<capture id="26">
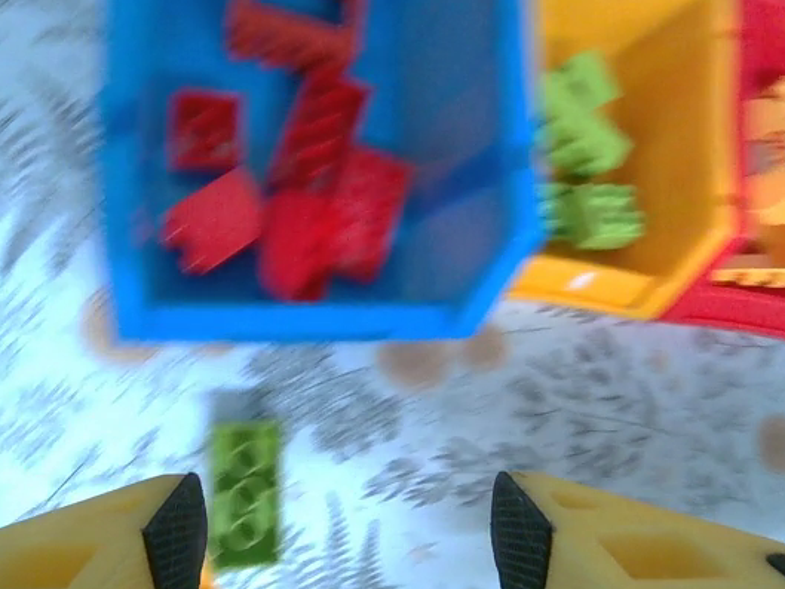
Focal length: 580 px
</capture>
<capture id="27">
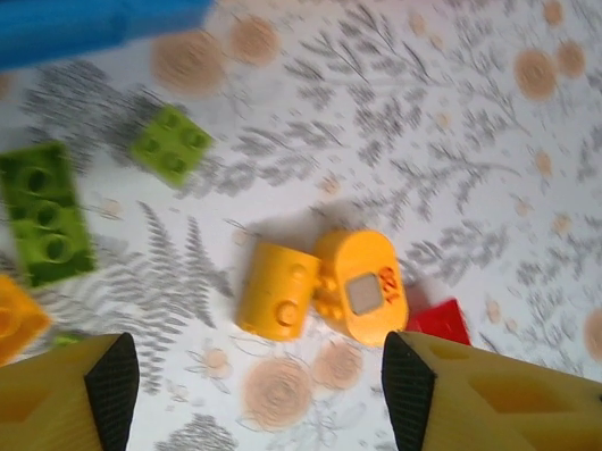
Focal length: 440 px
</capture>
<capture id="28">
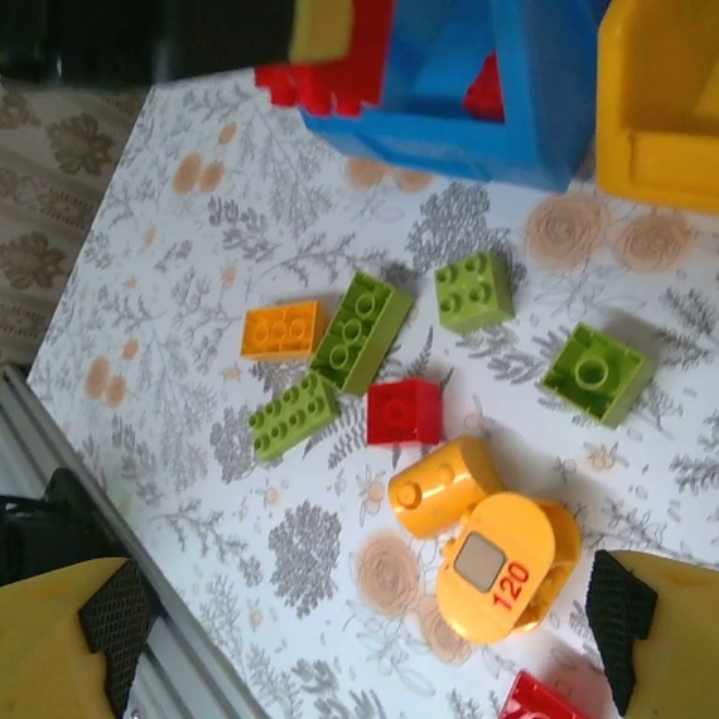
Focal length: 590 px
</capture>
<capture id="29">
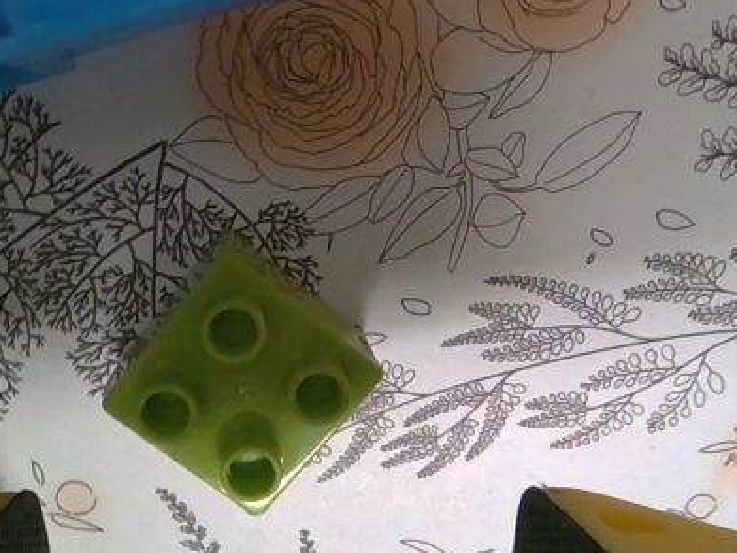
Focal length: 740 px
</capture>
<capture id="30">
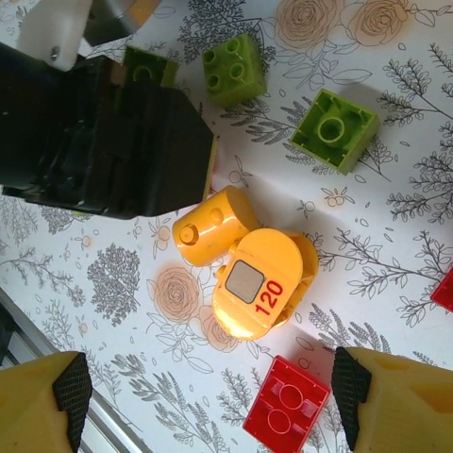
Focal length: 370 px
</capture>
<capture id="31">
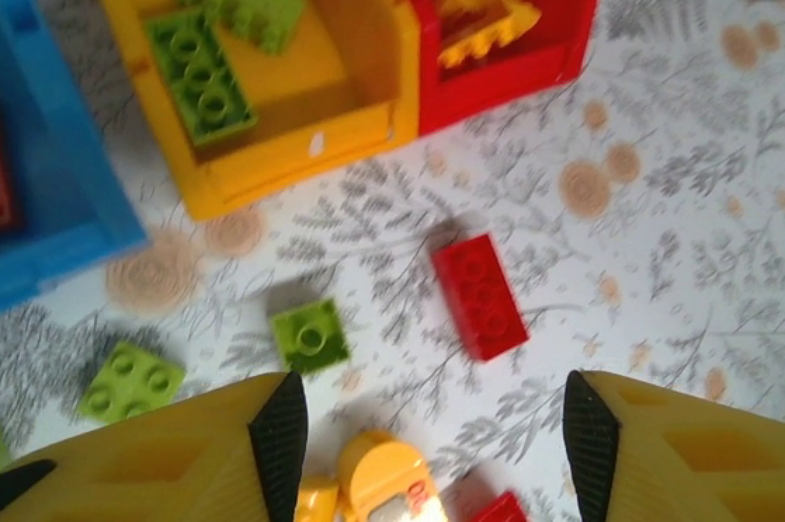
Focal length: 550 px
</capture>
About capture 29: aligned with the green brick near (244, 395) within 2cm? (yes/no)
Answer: yes
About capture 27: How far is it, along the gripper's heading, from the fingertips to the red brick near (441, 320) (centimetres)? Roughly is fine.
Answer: 13
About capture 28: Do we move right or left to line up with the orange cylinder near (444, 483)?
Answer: right
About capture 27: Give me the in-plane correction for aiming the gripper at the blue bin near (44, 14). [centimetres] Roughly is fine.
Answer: 8 left, 6 up
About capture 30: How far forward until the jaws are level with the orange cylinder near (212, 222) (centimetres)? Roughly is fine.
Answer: 12
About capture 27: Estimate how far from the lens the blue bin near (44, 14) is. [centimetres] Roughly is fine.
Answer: 18
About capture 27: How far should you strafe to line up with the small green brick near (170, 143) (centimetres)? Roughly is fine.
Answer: 4 left
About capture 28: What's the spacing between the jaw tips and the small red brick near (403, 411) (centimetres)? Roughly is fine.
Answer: 20
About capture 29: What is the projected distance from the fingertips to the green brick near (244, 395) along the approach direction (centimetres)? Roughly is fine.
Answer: 2
